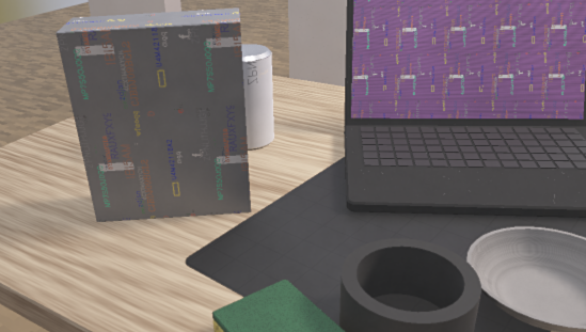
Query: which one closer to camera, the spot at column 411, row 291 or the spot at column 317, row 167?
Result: the spot at column 411, row 291
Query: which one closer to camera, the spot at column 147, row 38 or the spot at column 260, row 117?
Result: the spot at column 147, row 38
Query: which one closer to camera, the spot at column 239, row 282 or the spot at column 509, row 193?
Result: the spot at column 239, row 282
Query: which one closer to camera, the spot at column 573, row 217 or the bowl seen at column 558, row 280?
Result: the bowl seen at column 558, row 280
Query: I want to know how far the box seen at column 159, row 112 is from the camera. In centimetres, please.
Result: 52.3 cm
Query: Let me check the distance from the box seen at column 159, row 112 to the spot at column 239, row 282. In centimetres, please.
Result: 17.6 cm
